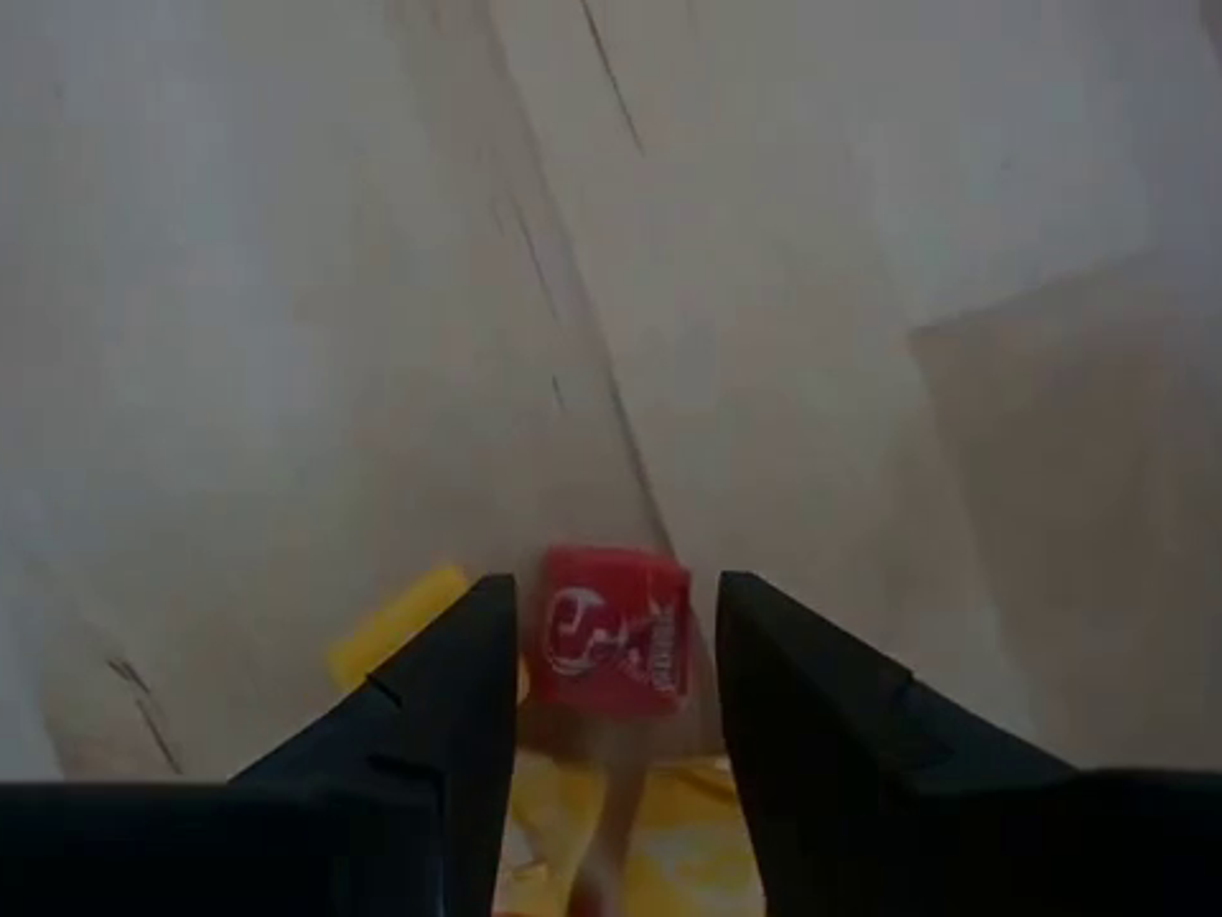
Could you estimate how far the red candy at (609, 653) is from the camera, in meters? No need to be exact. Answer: 0.11 m
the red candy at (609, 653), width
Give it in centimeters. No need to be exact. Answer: 2 cm
